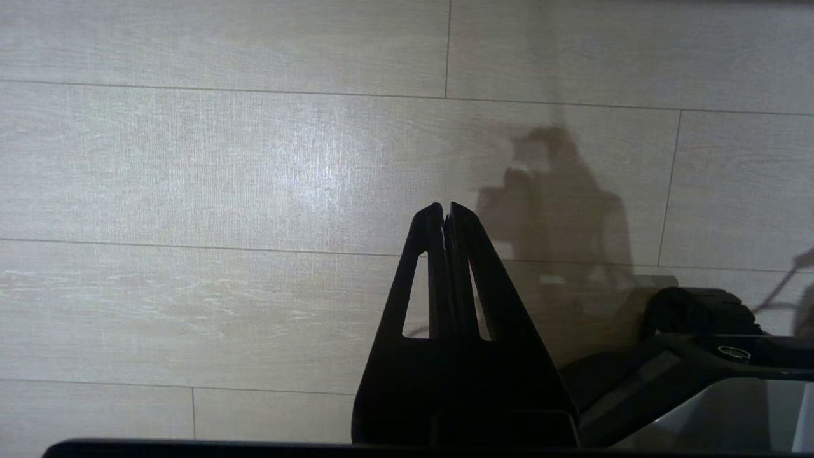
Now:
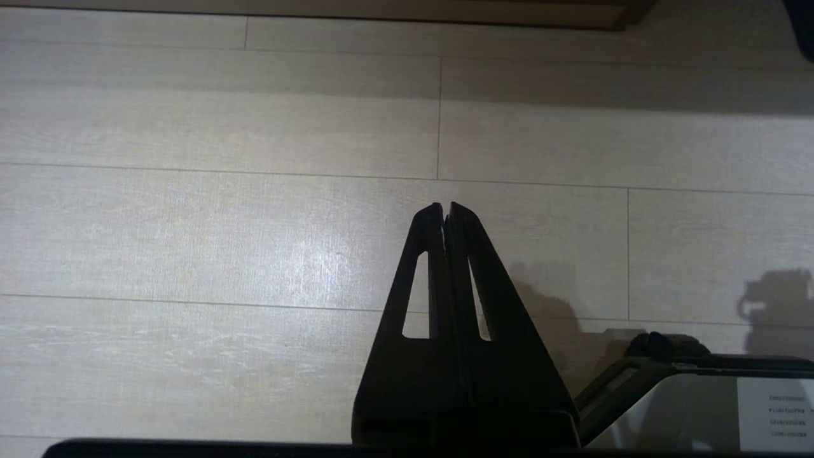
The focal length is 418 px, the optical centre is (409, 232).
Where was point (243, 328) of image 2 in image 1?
[225, 274]
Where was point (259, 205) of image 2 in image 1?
[229, 131]
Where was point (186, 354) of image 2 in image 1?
[165, 301]
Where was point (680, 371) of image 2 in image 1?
[737, 373]
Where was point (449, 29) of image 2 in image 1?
out of view
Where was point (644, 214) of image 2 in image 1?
[696, 143]
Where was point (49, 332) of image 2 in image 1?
[11, 277]
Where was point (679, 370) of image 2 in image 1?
[736, 371]
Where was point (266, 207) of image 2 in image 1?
[237, 134]
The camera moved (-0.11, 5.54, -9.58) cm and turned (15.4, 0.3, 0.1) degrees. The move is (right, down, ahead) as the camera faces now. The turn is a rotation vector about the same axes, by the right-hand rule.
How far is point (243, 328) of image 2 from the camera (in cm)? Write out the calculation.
In image 1: (225, 274)
Lens distortion: small
With the camera's turn undone = (225, 274) rotated by (-15.4, -0.3, -0.1) degrees = (210, 394)
Parallax in y = 394 - 328 = 66 px
Pixels from centre = 394 - 232 = 162 px
Depth = (focal length · move down - pixels from centre · move ahead) / parallax = (418 · 5.54 - 162 · (-9.58)) / 66 = (2315.72 - (-1551.96)) / 66 = 3867.68 / 66 = 58.6 cm
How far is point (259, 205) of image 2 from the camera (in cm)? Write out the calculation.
In image 1: (229, 131)
Lens distortion: small
With the camera's turn undone = (229, 131) rotated by (-15.4, -0.3, -0.1) degrees = (231, 245)
Parallax in y = 245 - 205 = 40 px
Pixels from centre = 245 - 232 = 13 px
Depth = (focal length · move down - pixels from centre · move ahead) / parallax = (418 · 5.54 - 13 · (-9.58)) / 40 = (2315.72 - (-124.54)) / 40 = 2440.26 / 40 = 61.0 cm
